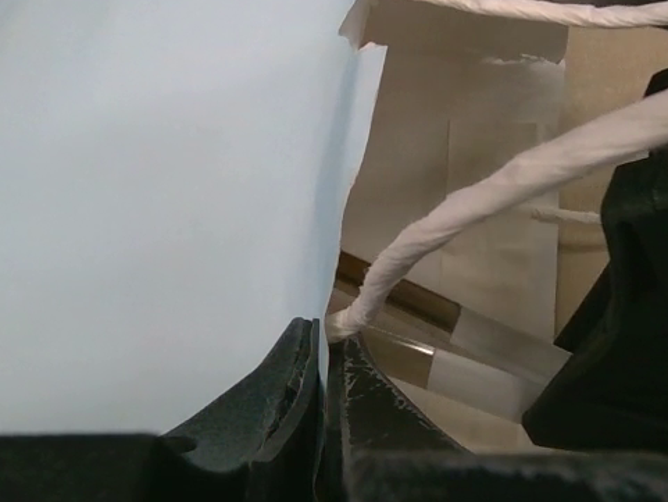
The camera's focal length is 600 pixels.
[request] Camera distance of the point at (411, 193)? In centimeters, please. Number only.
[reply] 28.8
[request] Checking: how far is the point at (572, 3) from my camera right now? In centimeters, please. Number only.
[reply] 12.5
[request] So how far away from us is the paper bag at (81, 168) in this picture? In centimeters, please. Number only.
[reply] 20.7
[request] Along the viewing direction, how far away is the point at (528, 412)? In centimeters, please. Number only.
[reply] 21.3
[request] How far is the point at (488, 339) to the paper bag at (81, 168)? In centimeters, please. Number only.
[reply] 17.3
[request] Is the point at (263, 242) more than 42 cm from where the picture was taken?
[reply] no
